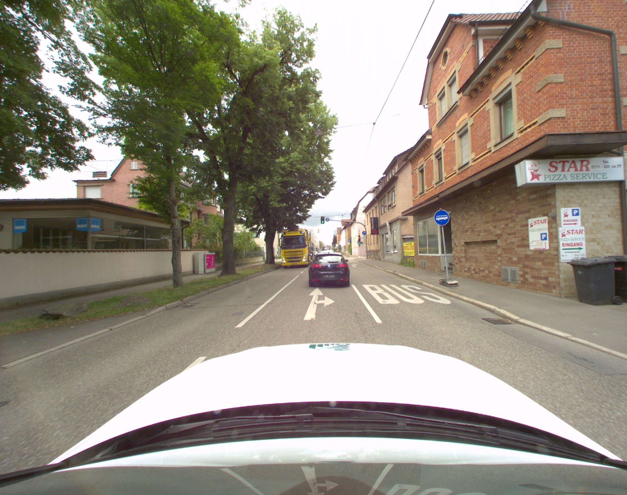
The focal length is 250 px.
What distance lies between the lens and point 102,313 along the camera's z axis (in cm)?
702

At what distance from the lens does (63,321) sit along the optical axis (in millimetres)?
6468

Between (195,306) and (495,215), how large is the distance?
35.0 feet

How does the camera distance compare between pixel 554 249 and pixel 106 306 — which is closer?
pixel 554 249

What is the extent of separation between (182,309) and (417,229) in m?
14.4

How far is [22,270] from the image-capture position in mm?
8758

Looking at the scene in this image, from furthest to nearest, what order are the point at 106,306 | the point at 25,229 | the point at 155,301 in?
the point at 25,229 → the point at 155,301 → the point at 106,306

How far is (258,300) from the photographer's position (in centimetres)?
833

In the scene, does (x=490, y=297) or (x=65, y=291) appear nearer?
(x=490, y=297)

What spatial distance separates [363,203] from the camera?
51.7m

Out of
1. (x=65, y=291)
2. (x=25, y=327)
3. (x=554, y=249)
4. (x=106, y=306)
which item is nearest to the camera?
(x=25, y=327)

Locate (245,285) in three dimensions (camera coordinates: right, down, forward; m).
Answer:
(-3.34, 1.86, 12.79)

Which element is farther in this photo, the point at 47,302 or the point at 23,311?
the point at 47,302

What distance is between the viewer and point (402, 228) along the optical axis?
21.0 m

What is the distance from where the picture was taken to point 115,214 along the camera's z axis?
15.3 m

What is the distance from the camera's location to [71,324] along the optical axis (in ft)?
20.8

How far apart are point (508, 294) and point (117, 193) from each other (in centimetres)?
3510

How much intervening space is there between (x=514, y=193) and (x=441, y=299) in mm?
4104

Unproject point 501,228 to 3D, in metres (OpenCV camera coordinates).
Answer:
(6.54, -0.65, 8.51)

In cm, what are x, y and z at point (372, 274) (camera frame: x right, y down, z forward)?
(376, 166, 1593)

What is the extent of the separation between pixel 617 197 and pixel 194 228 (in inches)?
962

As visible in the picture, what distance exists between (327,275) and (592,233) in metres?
7.86

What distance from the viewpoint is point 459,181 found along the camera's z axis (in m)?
9.57
